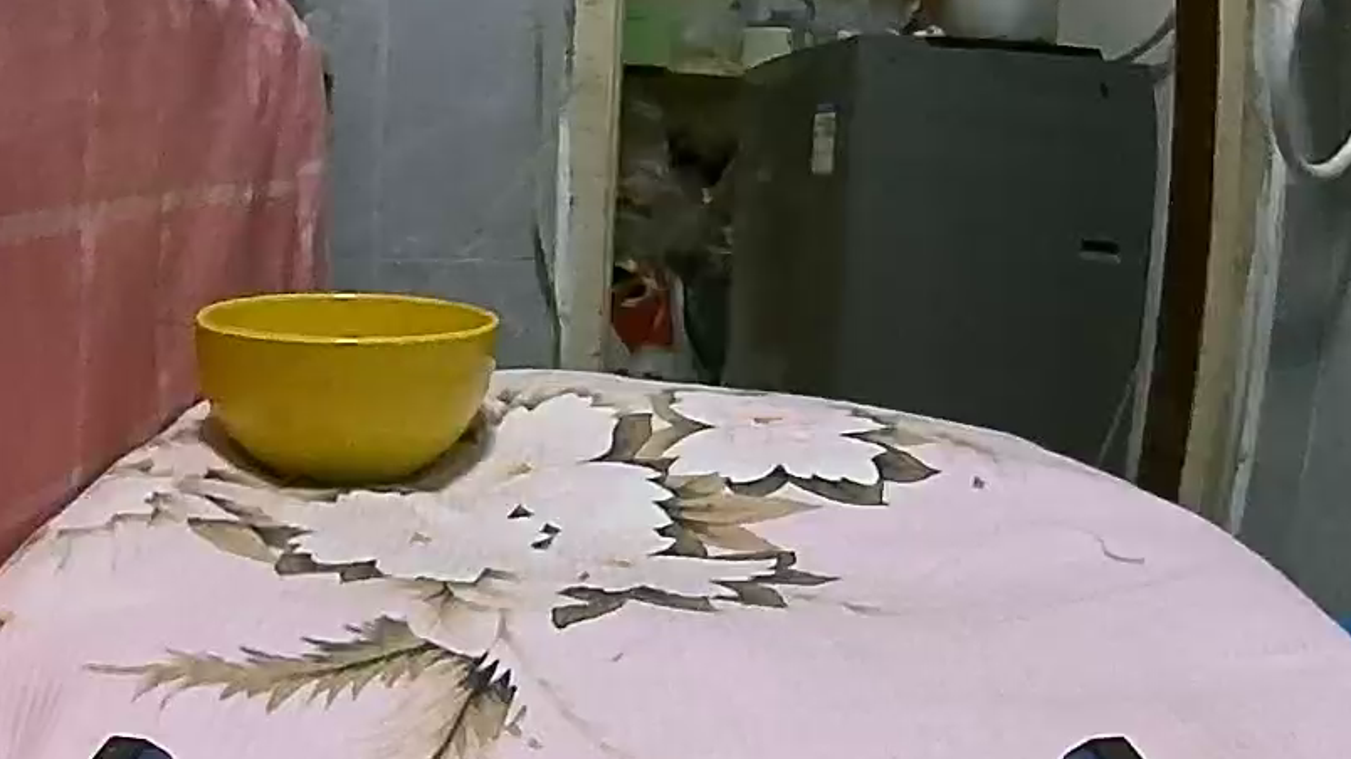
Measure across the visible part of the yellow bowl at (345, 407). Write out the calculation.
Physical size ≈ 12.5 cm
Edges: (200, 389), (488, 389)
Size in pixels = 488 - 200 = 288 px
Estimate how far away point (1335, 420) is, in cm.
94.1
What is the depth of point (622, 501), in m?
0.42
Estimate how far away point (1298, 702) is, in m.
0.25
